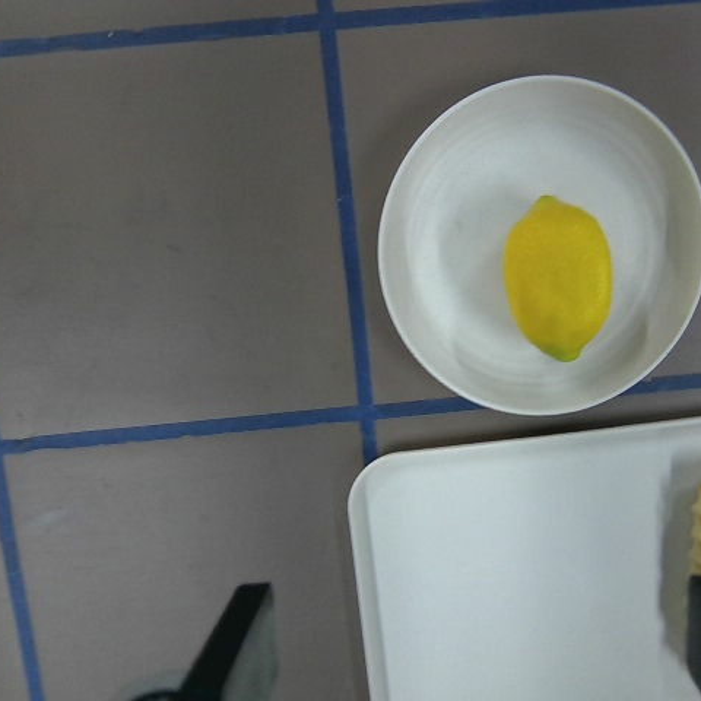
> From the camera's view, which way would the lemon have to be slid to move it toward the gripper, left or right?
left
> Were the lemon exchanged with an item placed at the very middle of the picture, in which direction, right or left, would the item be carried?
right
